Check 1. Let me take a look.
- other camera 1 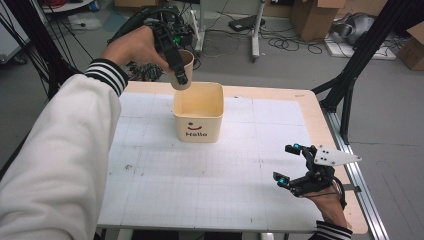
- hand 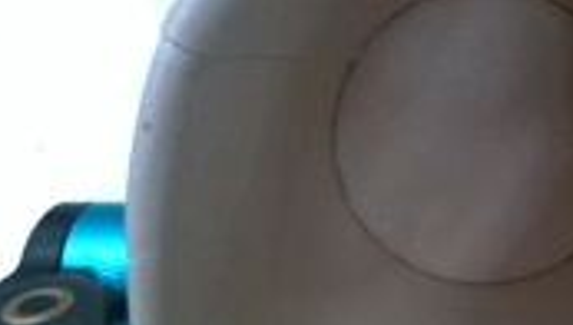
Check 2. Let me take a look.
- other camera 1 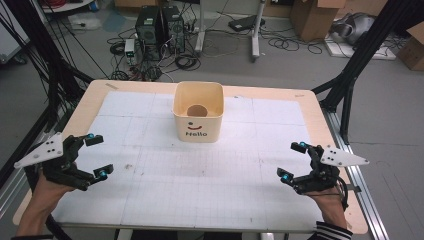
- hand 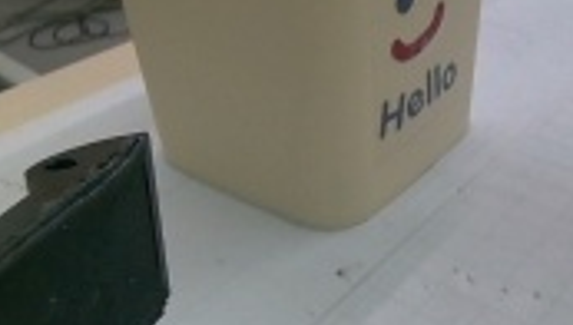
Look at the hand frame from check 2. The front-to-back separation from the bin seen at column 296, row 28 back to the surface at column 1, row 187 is 12.4 centimetres.
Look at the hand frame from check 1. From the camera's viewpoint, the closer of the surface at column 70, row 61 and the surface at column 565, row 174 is the surface at column 565, row 174.
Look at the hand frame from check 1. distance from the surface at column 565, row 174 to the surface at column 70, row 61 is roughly 32.4 centimetres
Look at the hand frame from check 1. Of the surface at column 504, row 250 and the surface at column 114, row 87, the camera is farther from the surface at column 114, row 87.
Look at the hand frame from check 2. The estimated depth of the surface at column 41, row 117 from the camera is 49.4 centimetres.
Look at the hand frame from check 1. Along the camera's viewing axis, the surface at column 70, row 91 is 42.5 centimetres out.
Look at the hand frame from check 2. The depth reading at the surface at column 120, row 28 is 217.4 centimetres.
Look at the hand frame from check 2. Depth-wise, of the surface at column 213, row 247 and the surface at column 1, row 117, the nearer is the surface at column 213, row 247.
